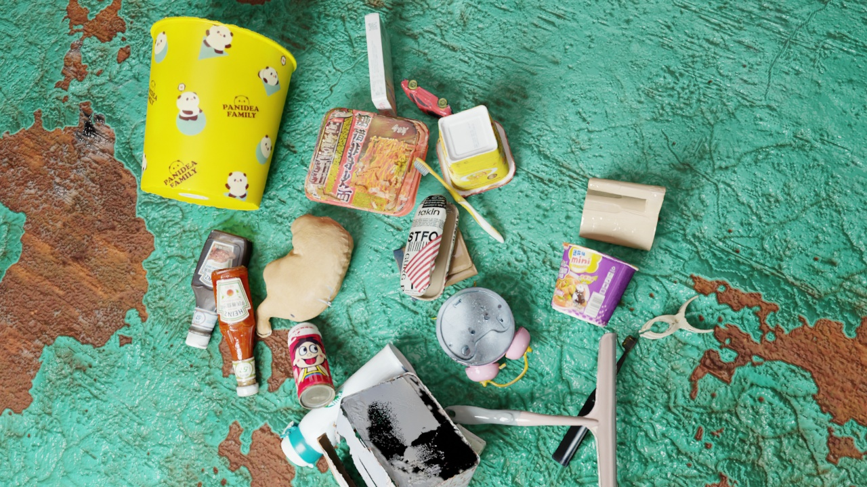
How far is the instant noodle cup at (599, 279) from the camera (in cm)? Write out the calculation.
Edge pixels: (563, 243), (636, 270)
Real size ≈ 11.4 cm
Apparent size = √((636 - 563)² + (270 - 243)²) = 78 px
Focal length ≈ 620 px
Distance = focal length × real size / apparent size = 620 × 11.4 / 78 = 90.6 cm
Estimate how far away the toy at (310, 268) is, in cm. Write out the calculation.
Edge pixels: (335, 220), (262, 338)
Real size ≈ 22.2 cm
Apparent size = √((335 - 262)² + (338 - 220)²) = 139 px
Distance = focal length × real size / apparent size = 620 × 22.2 / 139 = 99.0 cm
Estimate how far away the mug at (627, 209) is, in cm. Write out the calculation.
Edge pixels: (583, 204), (657, 220)
Real size ≈ 11.0 cm
Apparent size = √((657 - 583)² + (220 - 204)²) = 76 px
Distance = focal length × real size / apparent size = 620 × 11.0 / 76 = 89.7 cm
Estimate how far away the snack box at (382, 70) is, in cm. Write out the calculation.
Edge pixels: (374, 12), (384, 114)
Real size ≈ 17.1 cm
Apparent size = √((384 - 374)² + (114 - 12)²) = 102 px
Distance = focal length × real size / apparent size = 620 × 17.1 / 102 = 103.9 cm
